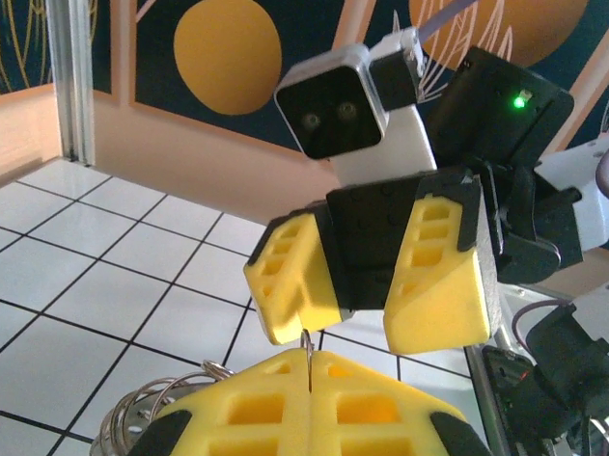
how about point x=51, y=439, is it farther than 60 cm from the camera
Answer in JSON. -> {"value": false}
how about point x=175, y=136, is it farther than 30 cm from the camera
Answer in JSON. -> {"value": true}
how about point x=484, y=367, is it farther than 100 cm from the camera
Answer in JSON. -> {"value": false}
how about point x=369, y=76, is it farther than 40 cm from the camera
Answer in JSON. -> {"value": false}
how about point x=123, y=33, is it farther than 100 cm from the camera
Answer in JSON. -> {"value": false}
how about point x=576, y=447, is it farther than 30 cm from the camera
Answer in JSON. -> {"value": true}
